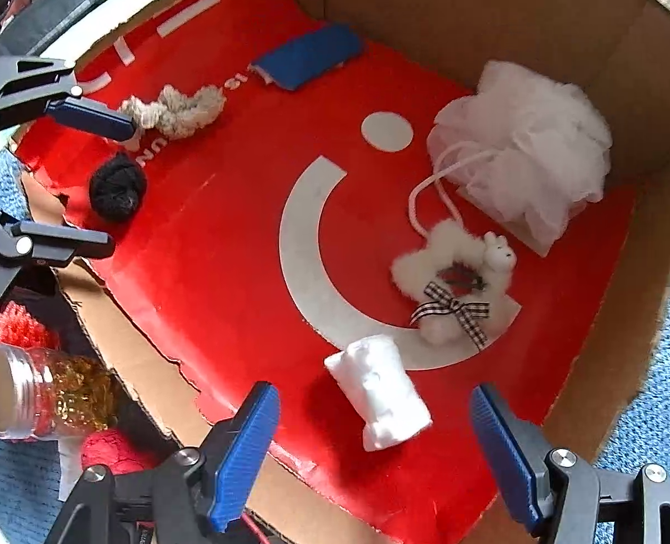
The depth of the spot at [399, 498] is 12.9 centimetres.
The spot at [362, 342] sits 14.0 centimetres from the camera.
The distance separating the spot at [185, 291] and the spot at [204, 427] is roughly 7.2 centimetres.
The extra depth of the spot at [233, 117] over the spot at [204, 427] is 8.0 centimetres.
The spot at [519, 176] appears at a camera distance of 14.0 centimetres.
